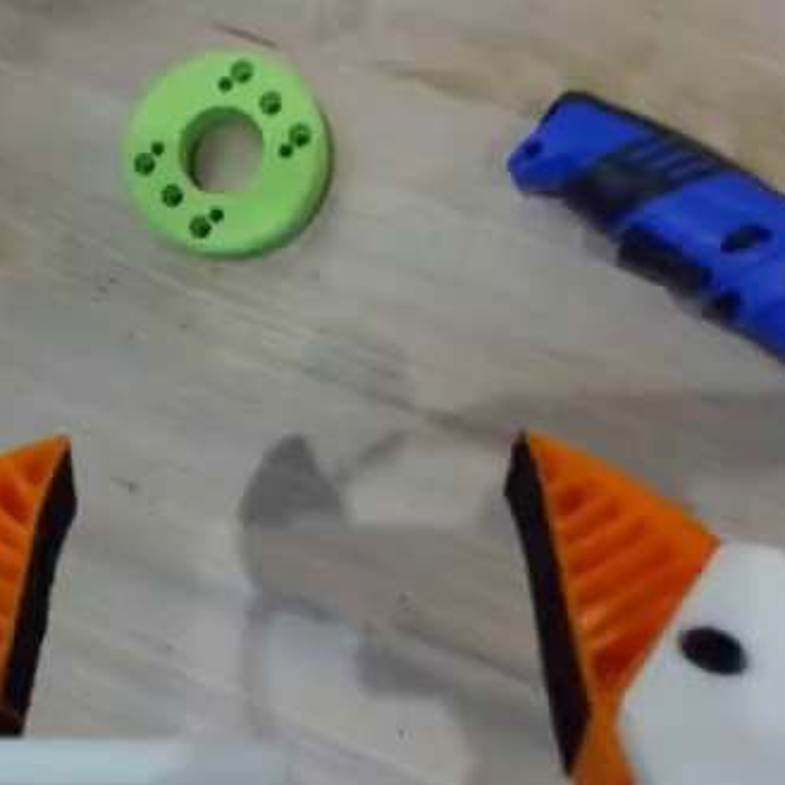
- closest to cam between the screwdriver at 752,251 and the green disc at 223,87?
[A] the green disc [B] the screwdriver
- B
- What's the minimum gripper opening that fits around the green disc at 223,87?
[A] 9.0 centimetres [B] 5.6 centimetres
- A
